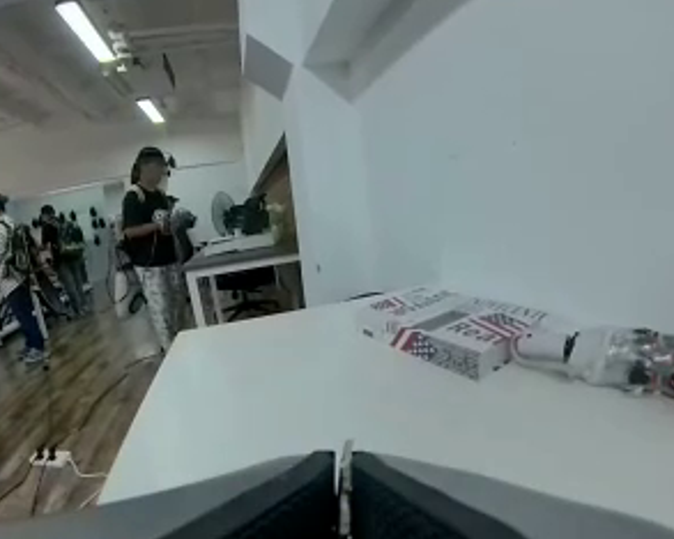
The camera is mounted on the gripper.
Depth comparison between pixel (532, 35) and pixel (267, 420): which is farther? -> Pixel (532, 35), it's more distant.
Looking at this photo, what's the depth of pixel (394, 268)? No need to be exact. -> It's roughly 1057 millimeters from the lens.
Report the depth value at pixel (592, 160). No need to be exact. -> Depth: 383 millimeters.
